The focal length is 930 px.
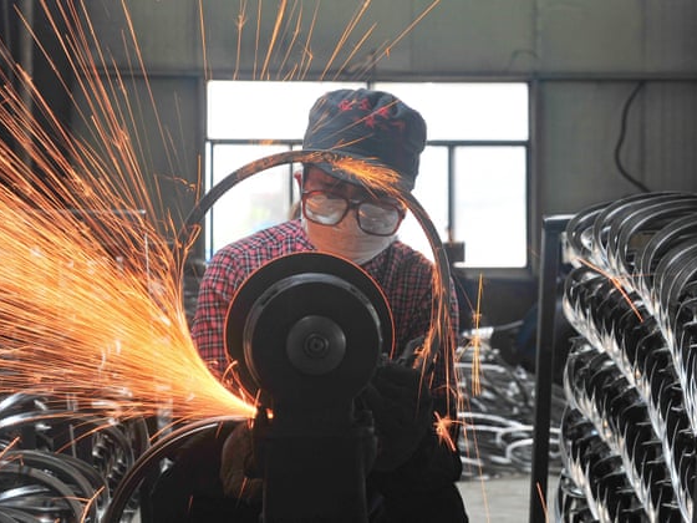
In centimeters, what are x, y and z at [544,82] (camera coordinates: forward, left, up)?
(959, -203, 185)

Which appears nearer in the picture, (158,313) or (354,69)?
(158,313)

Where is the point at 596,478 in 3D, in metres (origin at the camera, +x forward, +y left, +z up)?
(1.43, -0.38, -0.34)

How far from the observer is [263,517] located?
1.13m

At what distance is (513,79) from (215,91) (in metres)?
3.03

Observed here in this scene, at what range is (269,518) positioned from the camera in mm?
1118

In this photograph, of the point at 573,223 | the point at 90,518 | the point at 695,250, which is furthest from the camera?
the point at 90,518

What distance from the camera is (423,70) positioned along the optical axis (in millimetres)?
9477

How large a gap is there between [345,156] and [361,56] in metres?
8.46

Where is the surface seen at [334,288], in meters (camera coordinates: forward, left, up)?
(1.12, 0.02, -0.03)

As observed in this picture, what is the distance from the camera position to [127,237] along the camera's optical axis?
8.96 feet

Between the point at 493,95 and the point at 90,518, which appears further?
the point at 493,95

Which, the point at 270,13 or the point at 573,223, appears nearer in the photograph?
the point at 573,223

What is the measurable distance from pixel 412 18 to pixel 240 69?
183 centimetres

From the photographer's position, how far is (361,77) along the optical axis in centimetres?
949

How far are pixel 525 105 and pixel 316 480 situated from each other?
888 cm

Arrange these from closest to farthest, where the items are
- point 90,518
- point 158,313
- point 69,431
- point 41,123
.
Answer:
point 158,313
point 90,518
point 69,431
point 41,123

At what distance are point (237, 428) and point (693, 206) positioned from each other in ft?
2.35

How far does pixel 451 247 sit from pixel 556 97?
159 inches

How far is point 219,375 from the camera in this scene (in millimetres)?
1699

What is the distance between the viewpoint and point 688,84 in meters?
9.68

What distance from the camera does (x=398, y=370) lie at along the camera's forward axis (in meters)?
1.25

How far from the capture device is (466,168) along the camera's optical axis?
31.0 feet
